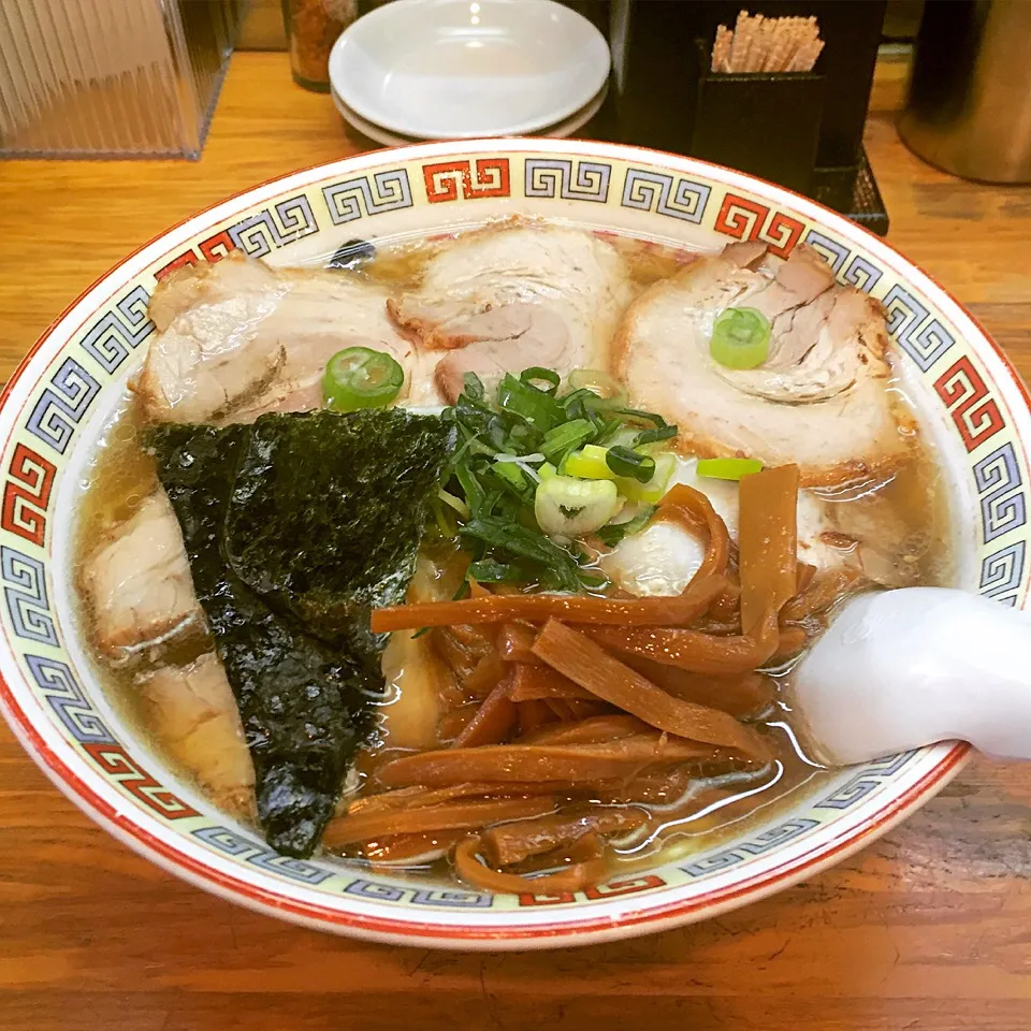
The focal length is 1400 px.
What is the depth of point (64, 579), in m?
0.339
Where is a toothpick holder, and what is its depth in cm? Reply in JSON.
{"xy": [758, 121], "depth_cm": 42.5}
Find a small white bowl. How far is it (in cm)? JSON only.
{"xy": [403, 142], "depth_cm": 46.3}
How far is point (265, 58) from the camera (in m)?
0.536
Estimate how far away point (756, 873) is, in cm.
27.8
